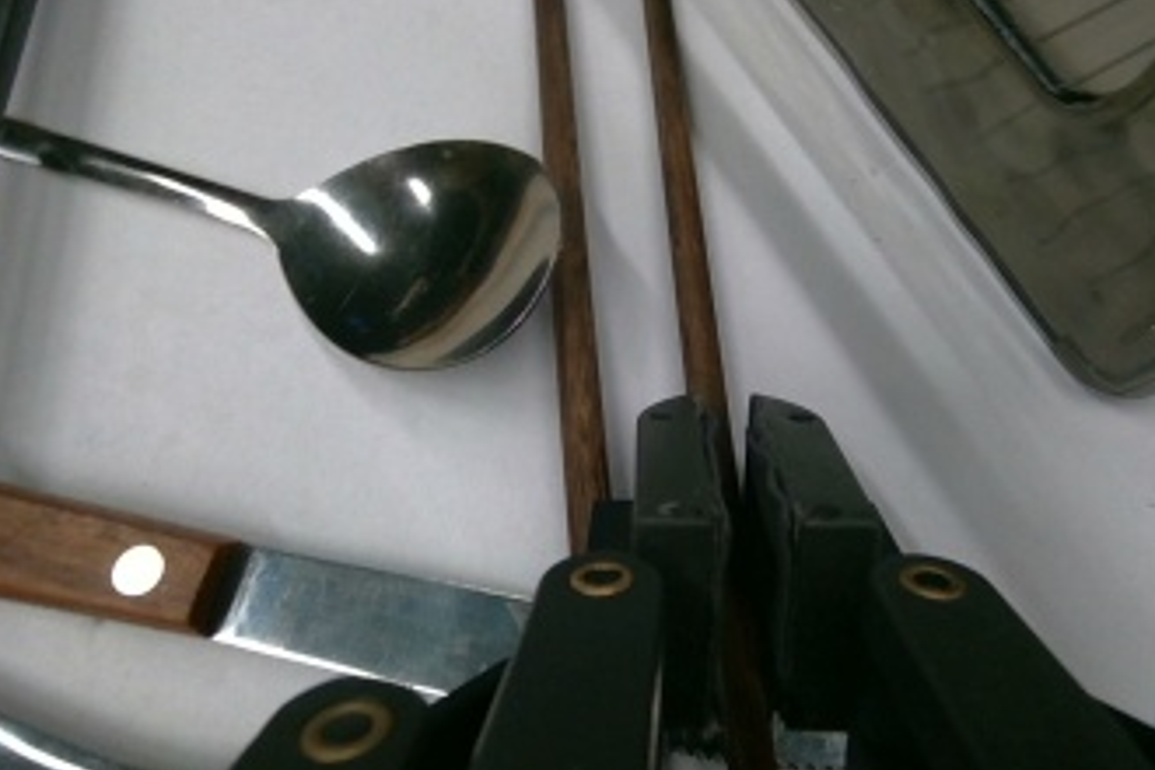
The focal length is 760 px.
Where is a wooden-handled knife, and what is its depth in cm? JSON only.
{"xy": [64, 561], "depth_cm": 9.6}
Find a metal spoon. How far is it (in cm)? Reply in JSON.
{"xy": [432, 246], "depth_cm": 10.4}
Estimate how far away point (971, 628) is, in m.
0.06
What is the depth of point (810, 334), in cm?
12.1
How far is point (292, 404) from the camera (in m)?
0.11
